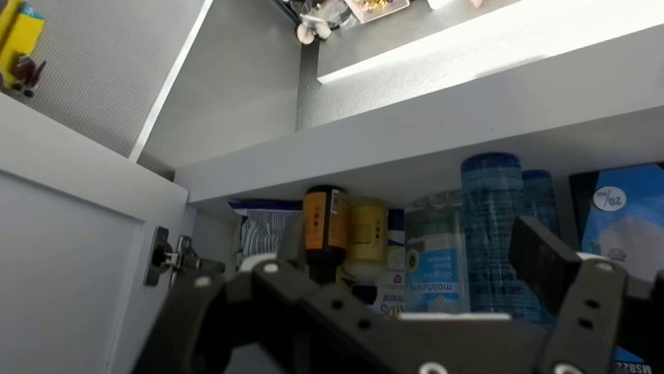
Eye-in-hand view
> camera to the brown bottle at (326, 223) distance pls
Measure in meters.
0.374 m
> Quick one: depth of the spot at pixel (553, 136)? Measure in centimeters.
27.5 cm
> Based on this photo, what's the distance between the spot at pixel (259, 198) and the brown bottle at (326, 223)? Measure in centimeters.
10.8 cm
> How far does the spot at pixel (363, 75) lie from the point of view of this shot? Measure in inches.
32.5 in
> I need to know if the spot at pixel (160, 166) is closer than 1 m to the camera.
yep
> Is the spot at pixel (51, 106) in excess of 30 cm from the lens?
yep
